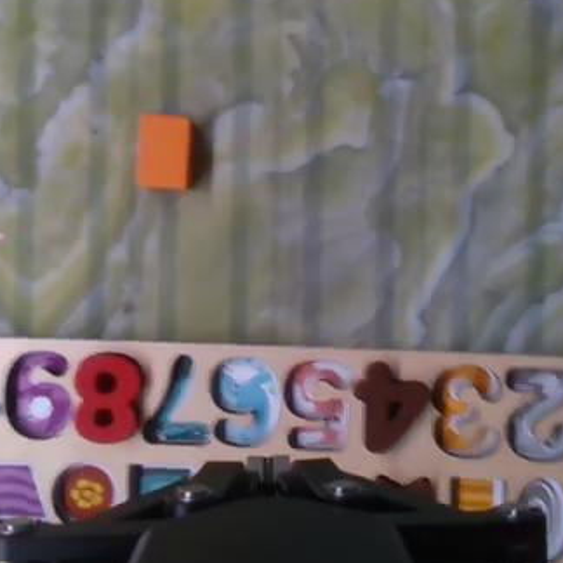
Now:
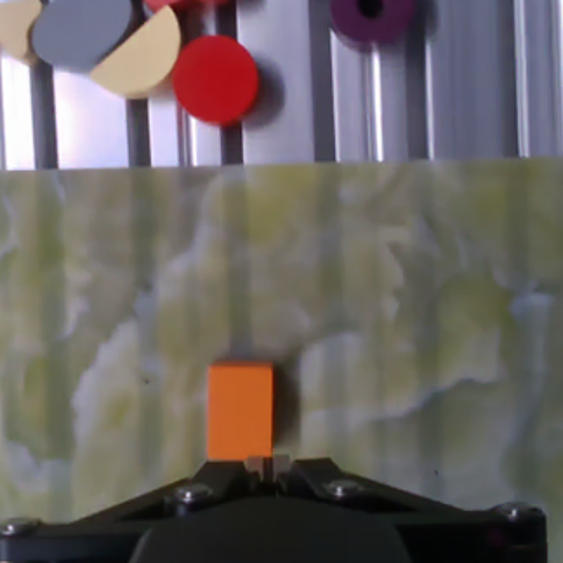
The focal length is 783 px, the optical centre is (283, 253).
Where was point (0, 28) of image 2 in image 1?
out of view
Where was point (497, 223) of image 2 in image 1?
[374, 21]
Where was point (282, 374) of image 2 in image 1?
[199, 133]
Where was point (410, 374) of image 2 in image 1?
[300, 138]
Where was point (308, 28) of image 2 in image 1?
out of view
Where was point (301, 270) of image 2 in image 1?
[219, 51]
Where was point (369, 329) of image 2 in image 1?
[270, 101]
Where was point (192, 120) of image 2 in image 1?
out of view
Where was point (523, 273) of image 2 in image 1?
[392, 62]
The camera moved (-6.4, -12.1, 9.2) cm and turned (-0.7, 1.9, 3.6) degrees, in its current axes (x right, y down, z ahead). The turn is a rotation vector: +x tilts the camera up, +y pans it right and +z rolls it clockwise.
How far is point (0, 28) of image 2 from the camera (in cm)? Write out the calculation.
Same point in image 1: out of view, so can't triangulate
Depth by eye ≈ 32.5 cm
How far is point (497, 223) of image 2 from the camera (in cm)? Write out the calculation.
Same point in image 1: (374, 21)
Lens distortion: small
Without the rotation = (374, 21) rotated by (0.7, -1.9, -3.6) degrees = (333, 7)
Parallax in y = 7 − 223 = -216 px
Pixels from centre = 7 − 253 = -246 px
Depth = (focal length × move down − pixels from centre × move ahead) ÷ parallax = (783 × (-12.1) − (-246) × 9.2) ÷ (-216) = (-9474.3 − (-2263.2)) ÷ (-216) = -7211.1 ÷ (-216) = 33.4 cm
